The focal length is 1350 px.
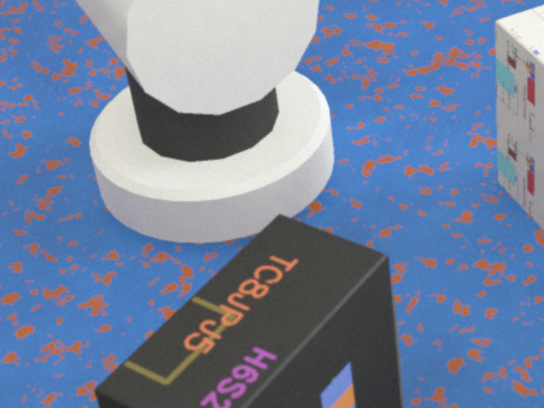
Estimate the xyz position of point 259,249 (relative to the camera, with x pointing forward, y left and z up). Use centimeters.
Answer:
(42.7, 0.4, -1.4)

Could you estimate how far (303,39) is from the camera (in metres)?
0.643

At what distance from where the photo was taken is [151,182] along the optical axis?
67.4 cm

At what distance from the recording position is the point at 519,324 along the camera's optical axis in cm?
61.5

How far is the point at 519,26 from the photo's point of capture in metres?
0.630

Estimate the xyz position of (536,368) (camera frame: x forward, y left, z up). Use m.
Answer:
(0.593, -0.117, -0.073)

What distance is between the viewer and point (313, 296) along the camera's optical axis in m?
0.407

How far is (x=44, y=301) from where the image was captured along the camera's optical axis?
2.189ft

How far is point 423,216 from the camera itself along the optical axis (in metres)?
0.683

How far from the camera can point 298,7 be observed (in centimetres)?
63.2

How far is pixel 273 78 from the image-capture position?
0.648 metres

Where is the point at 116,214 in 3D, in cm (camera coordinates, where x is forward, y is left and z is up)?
(70.1, 8.0, -0.5)
